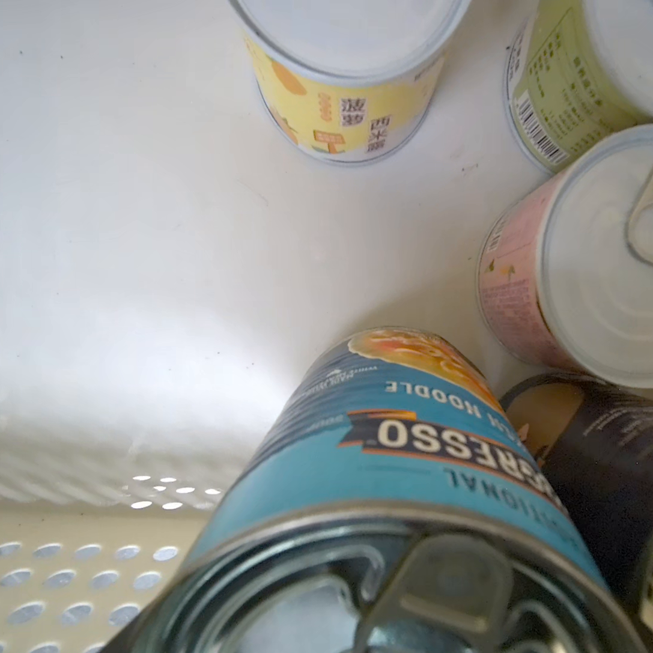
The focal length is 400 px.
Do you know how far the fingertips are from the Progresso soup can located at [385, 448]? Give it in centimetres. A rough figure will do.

4 cm

